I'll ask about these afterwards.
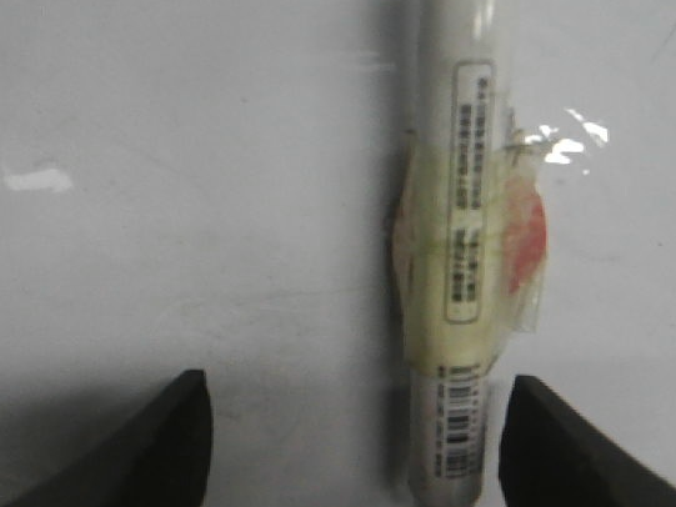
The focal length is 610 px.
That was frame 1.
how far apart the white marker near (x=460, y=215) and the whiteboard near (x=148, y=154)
Just about 63 millimetres.
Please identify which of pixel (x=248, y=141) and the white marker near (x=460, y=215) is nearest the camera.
I'd say the white marker near (x=460, y=215).
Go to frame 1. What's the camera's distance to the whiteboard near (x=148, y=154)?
Around 122 millimetres.
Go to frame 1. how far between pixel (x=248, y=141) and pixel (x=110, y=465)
I get 65 millimetres.
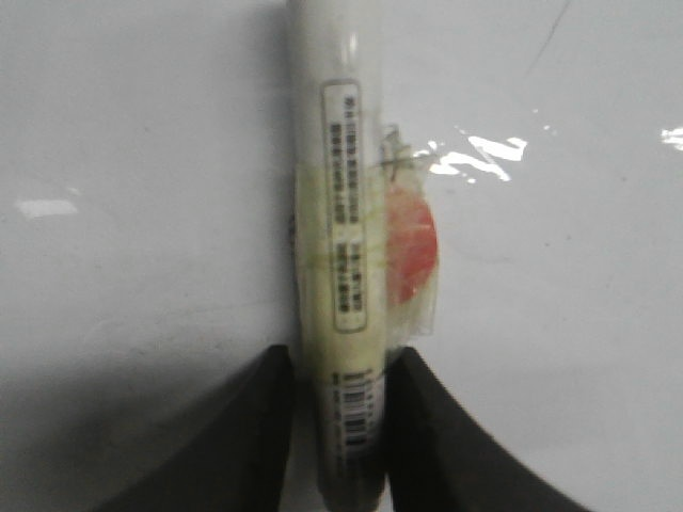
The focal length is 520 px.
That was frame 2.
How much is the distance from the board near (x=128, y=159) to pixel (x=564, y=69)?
~93 millimetres
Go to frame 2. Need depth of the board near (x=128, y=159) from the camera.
It's roughly 110 millimetres from the lens.
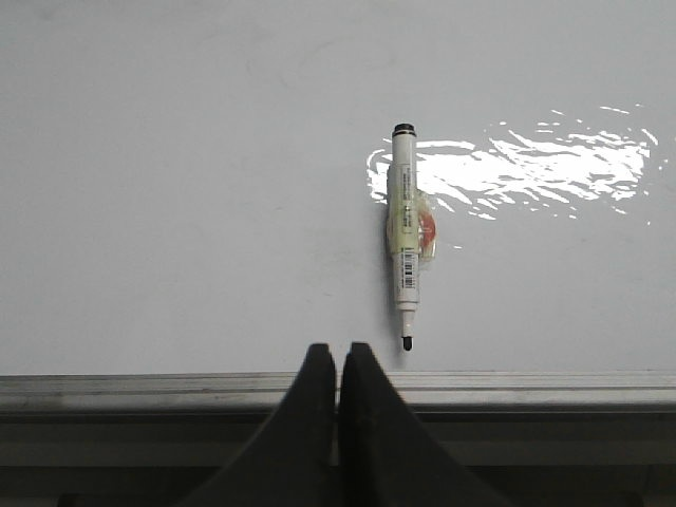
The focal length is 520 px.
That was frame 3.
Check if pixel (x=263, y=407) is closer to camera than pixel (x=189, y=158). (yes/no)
yes
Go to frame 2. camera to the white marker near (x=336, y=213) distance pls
That's 88 millimetres.
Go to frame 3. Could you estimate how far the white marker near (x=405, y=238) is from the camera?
Estimated at 300 millimetres.
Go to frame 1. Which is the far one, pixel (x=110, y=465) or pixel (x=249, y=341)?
Pixel (x=249, y=341) is further.
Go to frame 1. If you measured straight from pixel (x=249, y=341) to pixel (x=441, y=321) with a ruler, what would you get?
Somewhere around 46 millimetres.
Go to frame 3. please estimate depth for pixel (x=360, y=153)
349 millimetres, roughly.
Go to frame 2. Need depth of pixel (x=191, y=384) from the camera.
About 120 millimetres.
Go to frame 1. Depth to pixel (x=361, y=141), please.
122 millimetres from the camera.
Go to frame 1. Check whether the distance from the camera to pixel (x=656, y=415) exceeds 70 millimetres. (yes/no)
yes
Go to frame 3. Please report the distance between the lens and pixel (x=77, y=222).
About 330 millimetres.
